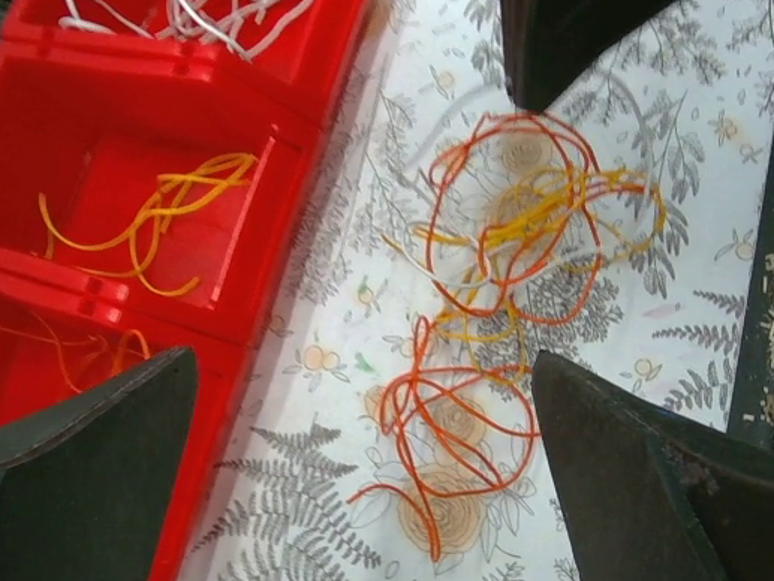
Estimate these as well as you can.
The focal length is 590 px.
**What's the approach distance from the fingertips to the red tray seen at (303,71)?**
8.0 in

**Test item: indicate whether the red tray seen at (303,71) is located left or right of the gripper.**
left

